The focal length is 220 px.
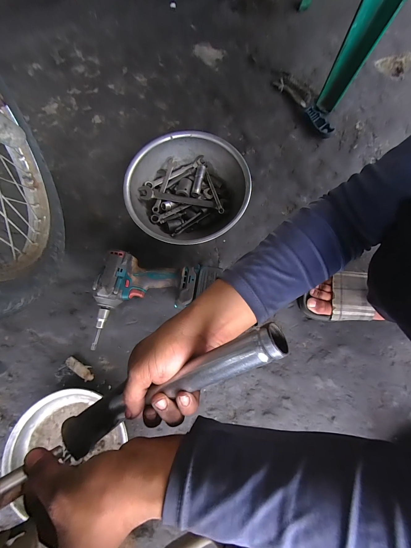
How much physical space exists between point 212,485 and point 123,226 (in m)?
0.502

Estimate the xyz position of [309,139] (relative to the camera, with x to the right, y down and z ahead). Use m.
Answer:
(0.287, -0.370, 0.611)

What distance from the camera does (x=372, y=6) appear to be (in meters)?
0.440

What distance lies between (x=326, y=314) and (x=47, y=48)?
1.029 meters

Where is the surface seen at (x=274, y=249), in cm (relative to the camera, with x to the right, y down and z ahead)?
(7.8, -2.8, 25.0)

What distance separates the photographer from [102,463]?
0.613 ft

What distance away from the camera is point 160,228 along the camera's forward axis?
51.8cm

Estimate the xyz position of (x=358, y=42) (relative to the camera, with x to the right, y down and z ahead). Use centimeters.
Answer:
(33.8, -51.2, 49.1)

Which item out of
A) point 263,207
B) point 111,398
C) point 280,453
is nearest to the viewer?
point 280,453

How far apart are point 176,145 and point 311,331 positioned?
528mm

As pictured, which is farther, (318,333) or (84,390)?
(318,333)

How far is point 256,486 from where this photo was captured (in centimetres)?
16.7

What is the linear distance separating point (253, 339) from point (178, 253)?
0.382 meters

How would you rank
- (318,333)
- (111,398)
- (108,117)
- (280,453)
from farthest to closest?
(108,117), (318,333), (111,398), (280,453)

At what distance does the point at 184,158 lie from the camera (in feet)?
1.780

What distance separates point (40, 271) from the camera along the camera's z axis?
0.391 meters

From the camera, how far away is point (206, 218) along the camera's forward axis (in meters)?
0.523

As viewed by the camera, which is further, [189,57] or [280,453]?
[189,57]

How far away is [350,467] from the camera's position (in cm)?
16.9

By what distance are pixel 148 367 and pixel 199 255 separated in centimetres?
36.0

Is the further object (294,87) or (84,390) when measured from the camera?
(294,87)

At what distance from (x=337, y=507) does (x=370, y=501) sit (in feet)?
0.076

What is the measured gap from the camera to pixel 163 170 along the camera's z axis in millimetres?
540
